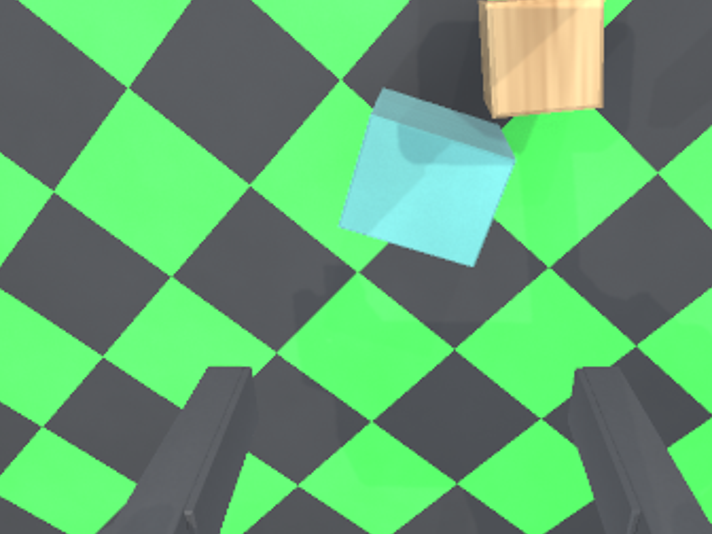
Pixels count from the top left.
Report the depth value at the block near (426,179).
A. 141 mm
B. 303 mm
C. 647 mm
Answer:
A
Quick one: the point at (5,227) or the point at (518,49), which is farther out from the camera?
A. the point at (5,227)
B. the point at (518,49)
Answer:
A
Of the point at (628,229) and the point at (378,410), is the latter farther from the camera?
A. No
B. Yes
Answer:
B
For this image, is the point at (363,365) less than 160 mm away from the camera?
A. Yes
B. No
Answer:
B
